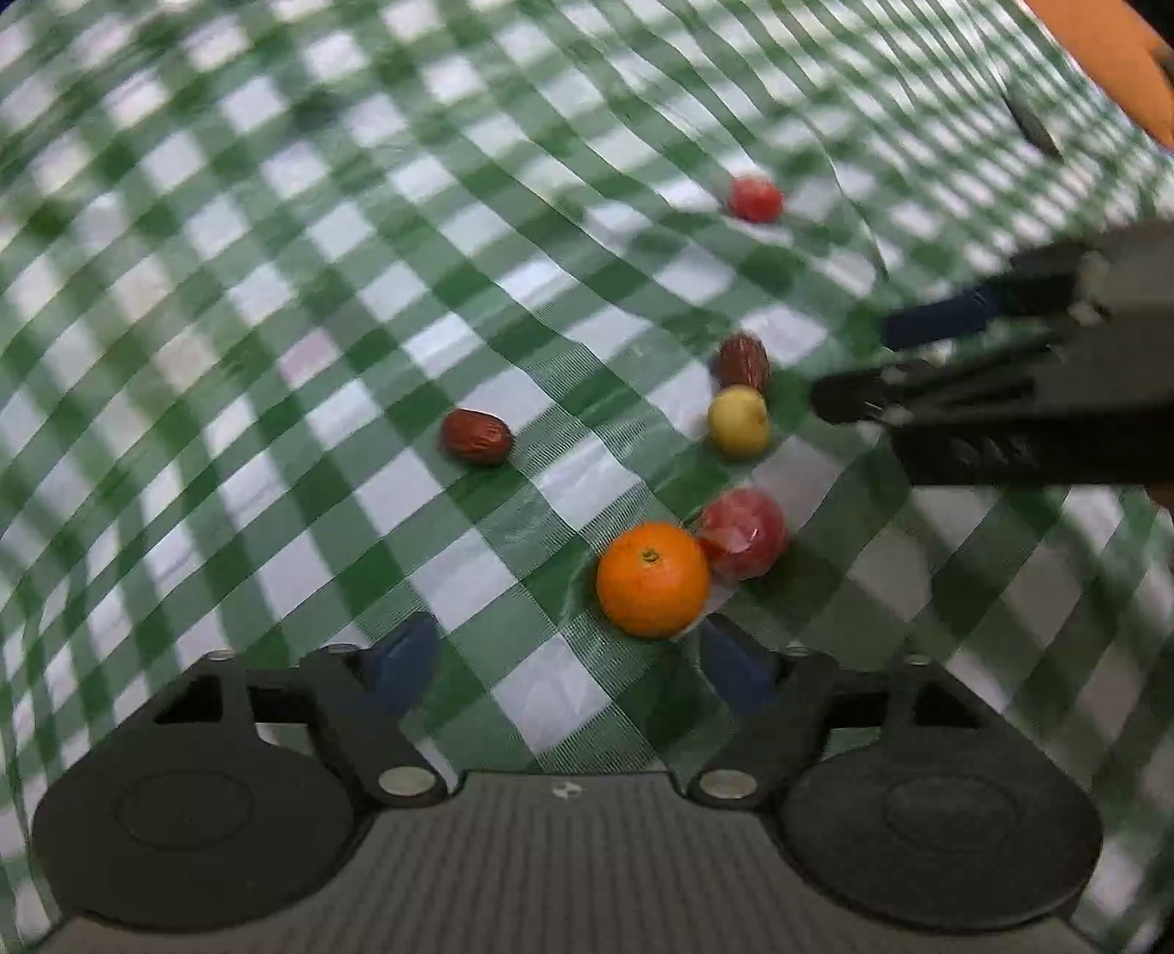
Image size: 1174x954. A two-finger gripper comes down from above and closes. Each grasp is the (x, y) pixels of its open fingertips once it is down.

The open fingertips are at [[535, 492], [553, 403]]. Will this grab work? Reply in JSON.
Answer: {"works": false, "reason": "misses"}

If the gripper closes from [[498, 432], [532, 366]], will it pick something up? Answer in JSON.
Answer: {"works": false, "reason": "finger_hits_object"}

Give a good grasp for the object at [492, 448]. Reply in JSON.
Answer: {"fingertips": [[462, 485], [493, 404]]}

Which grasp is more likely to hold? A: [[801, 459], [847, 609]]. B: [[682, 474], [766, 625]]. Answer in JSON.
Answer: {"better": "B", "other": "misses"}

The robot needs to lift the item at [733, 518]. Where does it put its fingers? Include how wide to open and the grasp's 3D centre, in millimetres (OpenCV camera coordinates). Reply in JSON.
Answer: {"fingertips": [[587, 630], [792, 505]], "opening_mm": 86, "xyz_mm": [43, 26, 183]}

